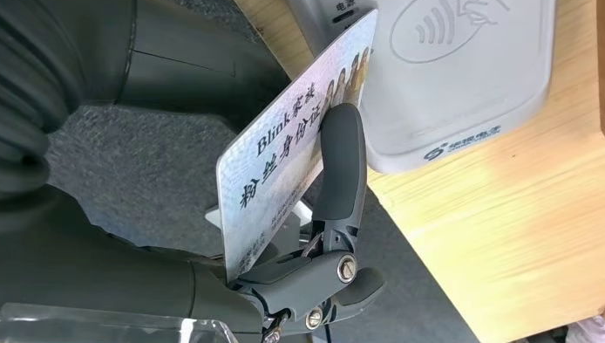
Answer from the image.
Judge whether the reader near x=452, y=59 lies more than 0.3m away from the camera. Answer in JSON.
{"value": false}
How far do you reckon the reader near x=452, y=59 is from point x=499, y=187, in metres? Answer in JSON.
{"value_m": 0.142}
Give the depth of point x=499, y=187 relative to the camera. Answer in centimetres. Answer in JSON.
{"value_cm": 25.0}
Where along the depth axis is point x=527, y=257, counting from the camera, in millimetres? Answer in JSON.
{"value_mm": 327}
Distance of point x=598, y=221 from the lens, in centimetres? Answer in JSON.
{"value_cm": 29.8}
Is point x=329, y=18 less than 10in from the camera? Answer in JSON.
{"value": true}
